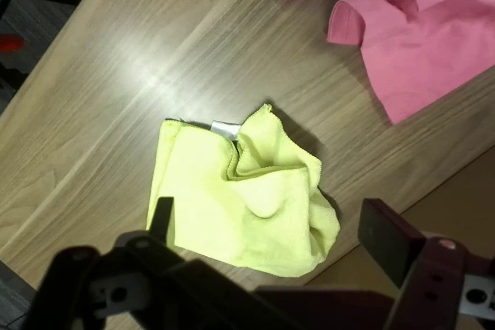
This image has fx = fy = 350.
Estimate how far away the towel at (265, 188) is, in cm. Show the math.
Physical size ~ 19.7 cm
Edge pixels: (154, 171), (325, 198)
Apparent size = sqrt((325 - 154)**2 + (198 - 171)**2) = 173 px
Depth = focal length * physical size / apparent size = 350 * 19.7 / 173 = 39.9 cm
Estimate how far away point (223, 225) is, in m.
0.417
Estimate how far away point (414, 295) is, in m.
0.084
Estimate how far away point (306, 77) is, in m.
0.356
